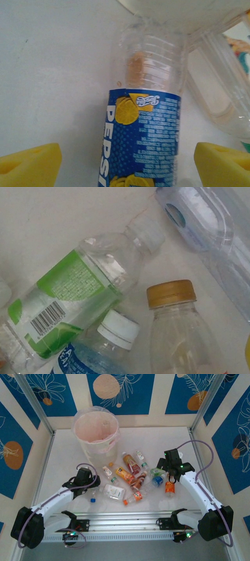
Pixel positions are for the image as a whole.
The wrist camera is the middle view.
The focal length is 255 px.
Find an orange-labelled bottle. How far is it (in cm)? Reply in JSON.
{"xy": [176, 353], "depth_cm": 18.9}
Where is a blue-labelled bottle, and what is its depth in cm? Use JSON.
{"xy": [89, 372], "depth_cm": 17.5}
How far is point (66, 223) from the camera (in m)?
0.263
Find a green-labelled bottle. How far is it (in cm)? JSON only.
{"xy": [73, 294], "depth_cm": 19.2}
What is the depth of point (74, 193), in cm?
26.9
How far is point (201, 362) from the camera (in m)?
0.182
